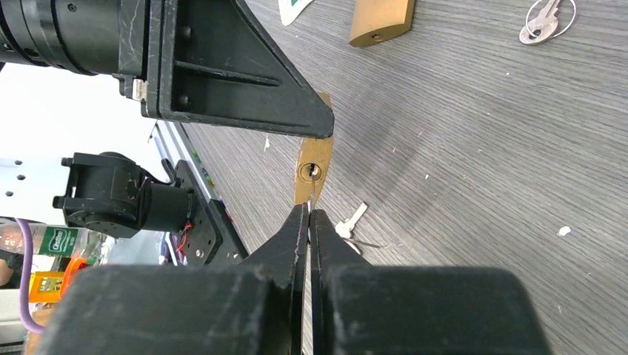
From where this photo was taken, how far away is the thin key located at x=312, y=188?
(A) 39 cm
(B) 57 cm
(C) 19 cm
(D) 27 cm

(C) 19 cm

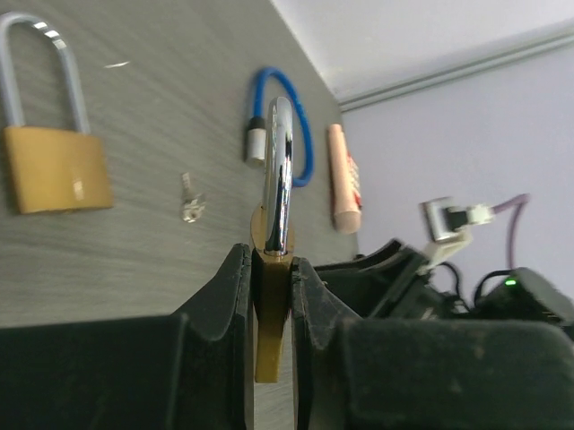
From where this photo was taken, how far away is the surface at x=24, y=76?
(A) 11 cm
(B) 22 cm

(B) 22 cm

